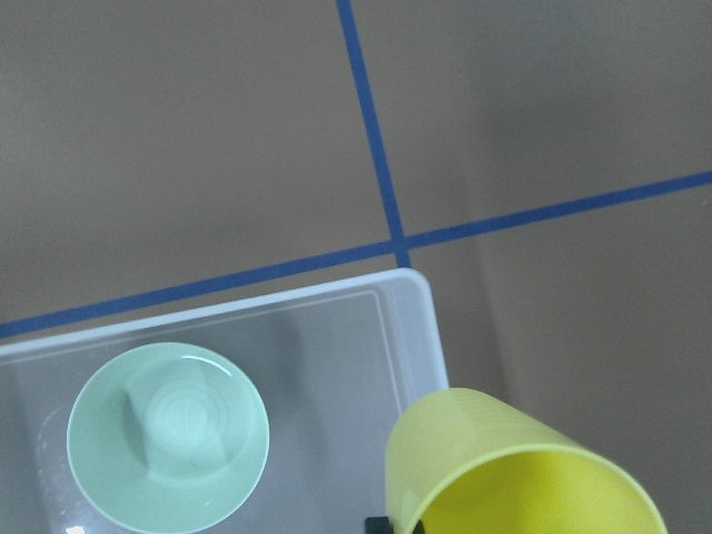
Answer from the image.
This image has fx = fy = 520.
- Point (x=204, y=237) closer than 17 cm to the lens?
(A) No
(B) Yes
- (A) No
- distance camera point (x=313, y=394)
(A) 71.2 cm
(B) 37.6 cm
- (B) 37.6 cm
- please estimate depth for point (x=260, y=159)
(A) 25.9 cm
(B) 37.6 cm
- (B) 37.6 cm
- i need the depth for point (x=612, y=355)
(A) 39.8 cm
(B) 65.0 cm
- (A) 39.8 cm
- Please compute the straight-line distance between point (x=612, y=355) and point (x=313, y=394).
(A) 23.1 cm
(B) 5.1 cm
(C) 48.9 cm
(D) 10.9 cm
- (A) 23.1 cm
